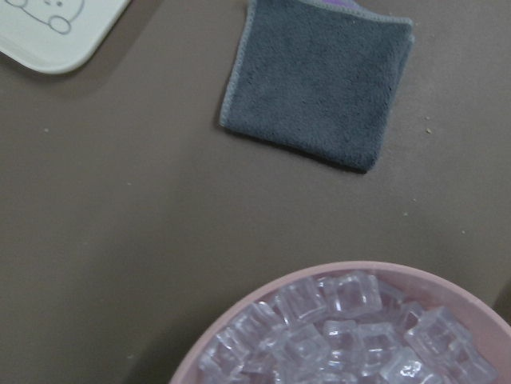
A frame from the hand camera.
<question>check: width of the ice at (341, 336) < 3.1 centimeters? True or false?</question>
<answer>True.</answer>
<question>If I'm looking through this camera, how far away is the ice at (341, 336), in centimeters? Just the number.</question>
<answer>22.1</answer>
